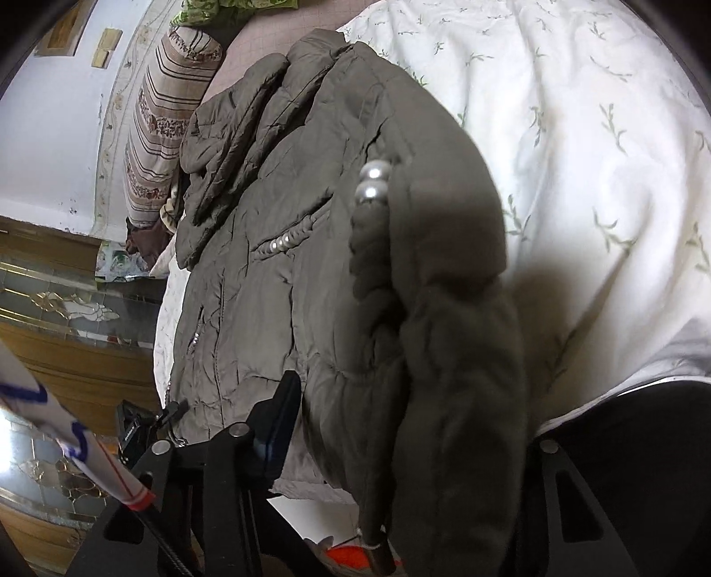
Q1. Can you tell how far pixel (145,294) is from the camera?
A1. 1.185 m

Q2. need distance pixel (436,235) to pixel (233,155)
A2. 0.318 m

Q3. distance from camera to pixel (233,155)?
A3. 0.282 m

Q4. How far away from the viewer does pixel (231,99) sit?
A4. 0.304 m

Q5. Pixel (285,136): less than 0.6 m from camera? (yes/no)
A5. Yes

